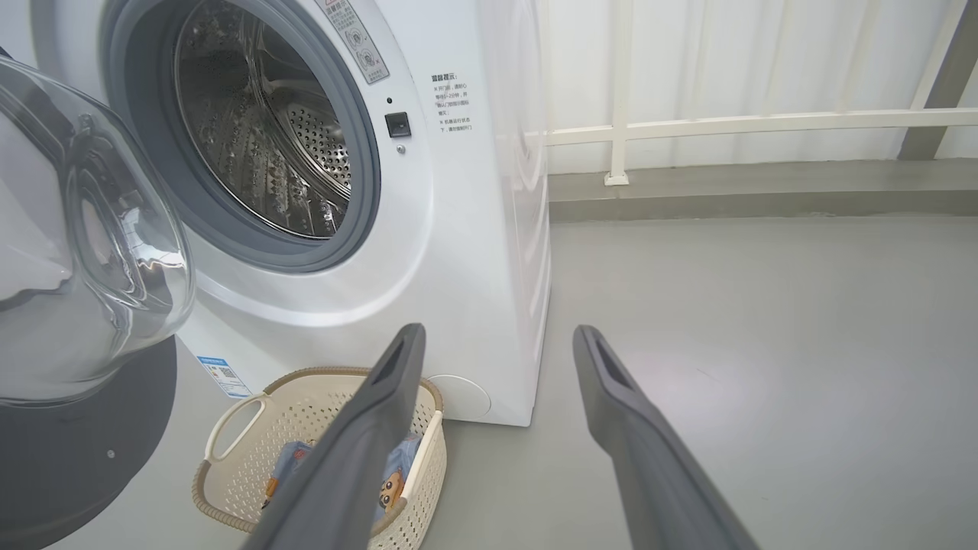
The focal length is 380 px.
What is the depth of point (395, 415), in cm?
8.1
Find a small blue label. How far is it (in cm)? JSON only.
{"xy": [221, 373], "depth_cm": 67.2}
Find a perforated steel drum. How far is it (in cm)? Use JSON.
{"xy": [259, 138], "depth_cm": 71.8}
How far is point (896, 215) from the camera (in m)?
0.945
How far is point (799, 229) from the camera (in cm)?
96.1
